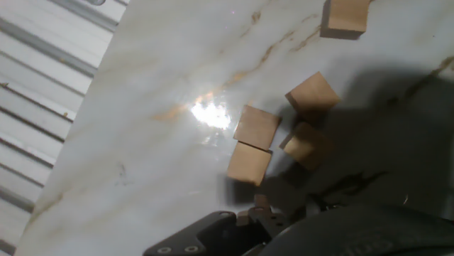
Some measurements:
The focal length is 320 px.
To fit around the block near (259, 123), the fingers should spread 1.2 inches.
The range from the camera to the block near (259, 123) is 10.2 inches.
